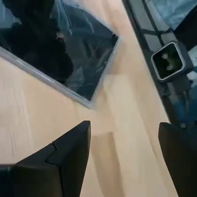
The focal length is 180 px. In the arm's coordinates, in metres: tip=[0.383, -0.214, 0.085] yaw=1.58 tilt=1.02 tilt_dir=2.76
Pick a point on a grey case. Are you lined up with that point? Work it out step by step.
Grey case: pixel (40, 44)
Spot straight below the gripper: (79, 158)
Offset right in the image ~ -0.061 m
Offset up in the image ~ 0.108 m
Image right, in the arm's axes = (cos(yaw), sin(yaw)) = (cos(1.58), sin(1.58)) = (-0.009, 1.000)
Image up, in the arm's axes = (-sin(yaw), cos(yaw)) = (-1.000, -0.009)
Move = offset right * image right + offset up * image up = -0.061 * (-0.009, 1.000) + 0.108 * (-1.000, -0.009) = (-0.107, -0.062) m
Target = tip + move = (0.383, -0.214) + (-0.107, -0.062) = (0.276, -0.276) m
Distance to move = sqrt((-0.107)**2 + (-0.062)**2) = 0.124 m
Lined up (within 0.02 m)? 0.124 >= 0.02, so no
